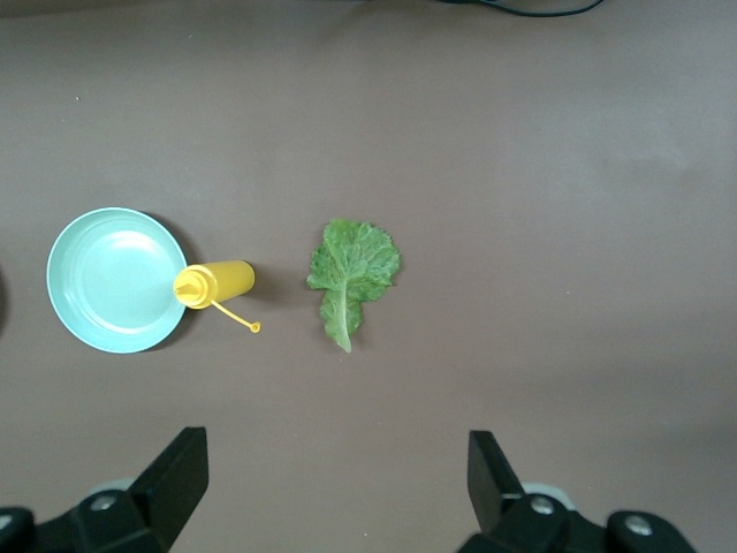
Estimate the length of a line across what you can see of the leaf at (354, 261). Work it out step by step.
Actual span ~ 13.8 cm
Opposite edges: (321, 315), (376, 227)
Span in pixels = sqrt((376 - 321)**2 + (315 - 227)**2) = 104 px
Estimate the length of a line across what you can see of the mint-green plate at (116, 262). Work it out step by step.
Actual span ~ 19.9 cm
Opposite edges: (114, 351), (118, 207)
Span in pixels = sqrt((118 - 114)**2 + (351 - 207)**2) = 144 px
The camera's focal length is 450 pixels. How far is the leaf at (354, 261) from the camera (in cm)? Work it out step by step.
Distance = focal length * actual span / span in pixels = 450 * 13.8 / 104 = 59.7 cm
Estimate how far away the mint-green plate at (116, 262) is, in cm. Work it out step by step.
Distance = focal length * actual span / span in pixels = 450 * 19.9 / 144 = 62.2 cm
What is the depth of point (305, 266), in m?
0.610
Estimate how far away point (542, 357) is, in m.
0.600
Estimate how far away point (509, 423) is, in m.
0.611
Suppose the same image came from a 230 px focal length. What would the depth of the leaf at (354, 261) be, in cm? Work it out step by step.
Distance = focal length * actual span / span in pixels = 230 * 13.8 / 104 = 30.5 cm
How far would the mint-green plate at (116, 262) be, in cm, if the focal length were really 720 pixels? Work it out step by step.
Distance = focal length * actual span / span in pixels = 720 * 19.9 / 144 = 99.5 cm
